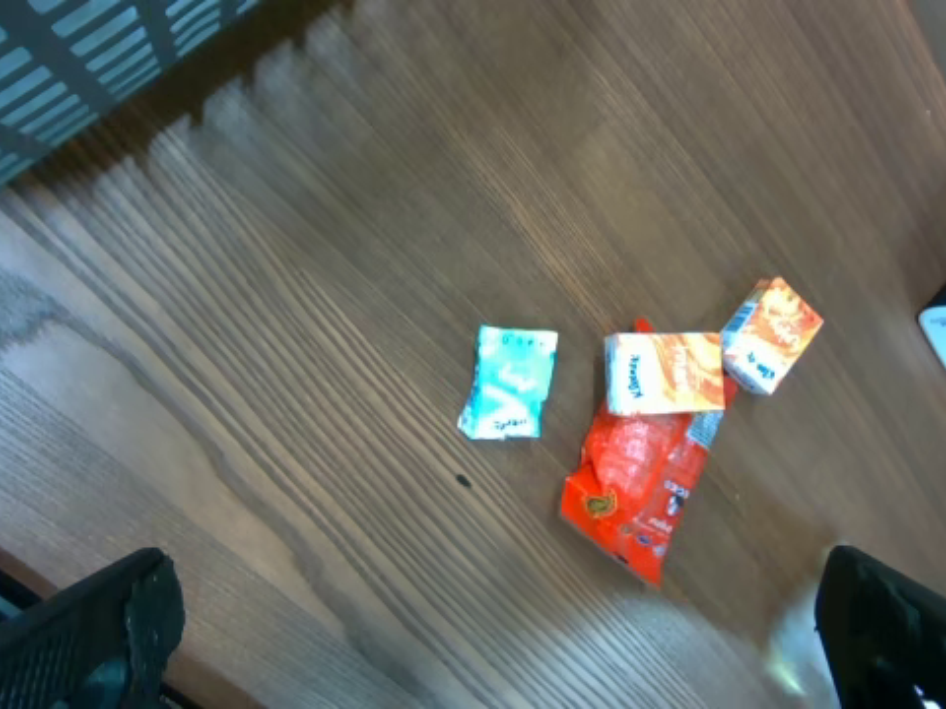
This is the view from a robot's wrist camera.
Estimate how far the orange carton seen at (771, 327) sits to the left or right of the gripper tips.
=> right by 0.199 m
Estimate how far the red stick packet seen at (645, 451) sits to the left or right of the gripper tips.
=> right by 0.098 m
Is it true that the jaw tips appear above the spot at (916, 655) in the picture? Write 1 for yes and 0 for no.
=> 1
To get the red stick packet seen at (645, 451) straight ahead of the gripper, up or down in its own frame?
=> down
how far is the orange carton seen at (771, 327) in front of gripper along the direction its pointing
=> 0.359 m
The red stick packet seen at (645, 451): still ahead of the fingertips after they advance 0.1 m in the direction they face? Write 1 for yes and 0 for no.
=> 1
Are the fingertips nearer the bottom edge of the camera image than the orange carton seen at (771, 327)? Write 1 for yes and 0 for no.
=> 1
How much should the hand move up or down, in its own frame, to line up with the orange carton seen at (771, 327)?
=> down by 0.115 m
